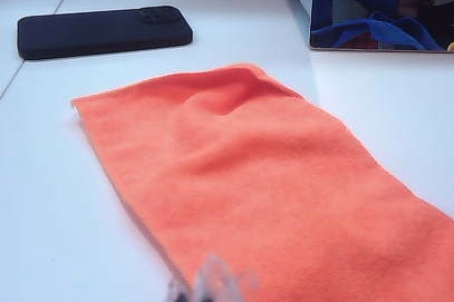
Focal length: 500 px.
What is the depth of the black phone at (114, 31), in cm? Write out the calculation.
Physical span: about 16.0 cm
Opposite edges: (18, 39), (188, 26)
Span in pixels = sqrt((188 - 18)^2 + (39 - 26)^2) = 170 px
Distance = focal length * physical span / span in pixels = 500 * 16.0 / 170 = 47.1 cm
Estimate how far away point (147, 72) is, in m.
0.450
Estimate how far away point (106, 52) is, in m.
0.477
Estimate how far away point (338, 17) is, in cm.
49.6
